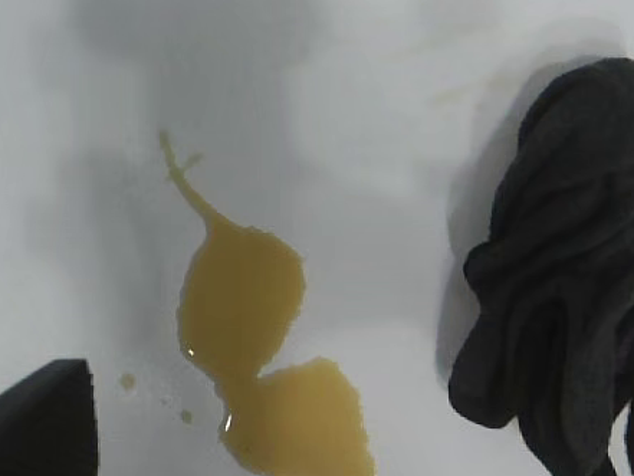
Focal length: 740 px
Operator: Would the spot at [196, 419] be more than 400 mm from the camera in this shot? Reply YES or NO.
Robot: NO
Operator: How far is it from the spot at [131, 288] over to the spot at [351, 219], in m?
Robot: Roughly 0.095 m.
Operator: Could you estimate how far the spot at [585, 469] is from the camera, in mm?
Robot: Maybe 203 mm.
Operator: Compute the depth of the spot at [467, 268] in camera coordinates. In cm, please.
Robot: Roughly 23.1 cm.
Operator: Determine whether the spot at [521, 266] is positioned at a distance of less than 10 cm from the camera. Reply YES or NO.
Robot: NO
